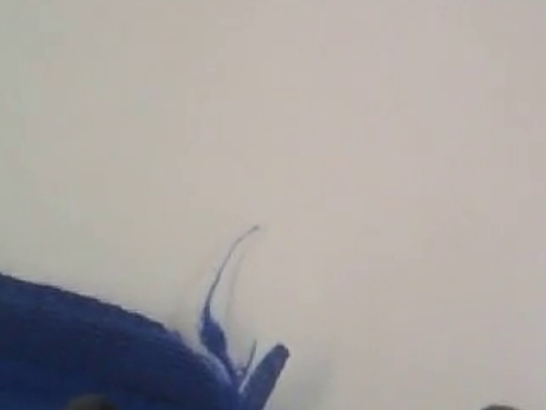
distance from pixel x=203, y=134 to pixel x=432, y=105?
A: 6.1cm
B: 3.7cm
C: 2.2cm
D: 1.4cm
A: 6.1cm
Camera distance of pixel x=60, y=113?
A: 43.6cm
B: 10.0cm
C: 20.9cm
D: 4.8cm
C: 20.9cm
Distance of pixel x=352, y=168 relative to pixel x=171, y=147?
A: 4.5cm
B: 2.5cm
A: 4.5cm
